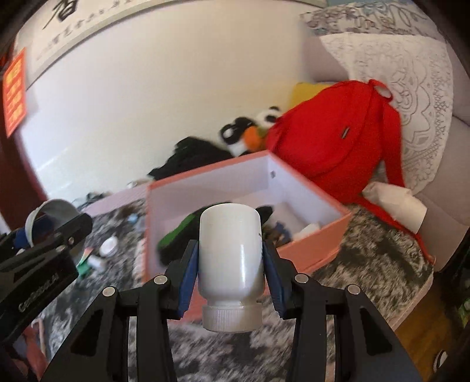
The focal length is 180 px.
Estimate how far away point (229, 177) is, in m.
0.508
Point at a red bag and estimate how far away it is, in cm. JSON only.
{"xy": [335, 138], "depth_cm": 41.9}
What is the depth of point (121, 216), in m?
0.572
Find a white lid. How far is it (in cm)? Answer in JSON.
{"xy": [217, 318], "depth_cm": 8.5}
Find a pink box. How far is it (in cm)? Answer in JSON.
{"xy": [257, 179], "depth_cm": 53.9}
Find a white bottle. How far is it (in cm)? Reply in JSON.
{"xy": [231, 283], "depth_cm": 9.4}
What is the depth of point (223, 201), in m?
0.541
